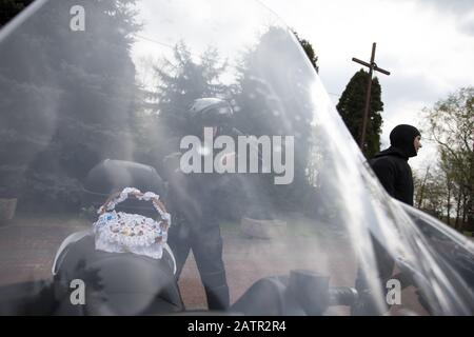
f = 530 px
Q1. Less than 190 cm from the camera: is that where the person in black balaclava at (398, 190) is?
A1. No.

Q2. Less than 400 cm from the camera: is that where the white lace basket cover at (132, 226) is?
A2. Yes.

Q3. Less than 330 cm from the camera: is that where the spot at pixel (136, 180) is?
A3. Yes.

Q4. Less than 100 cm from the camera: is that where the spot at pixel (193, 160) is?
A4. No.

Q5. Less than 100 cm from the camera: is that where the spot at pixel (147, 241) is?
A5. No.

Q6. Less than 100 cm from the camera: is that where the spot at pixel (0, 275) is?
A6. No.

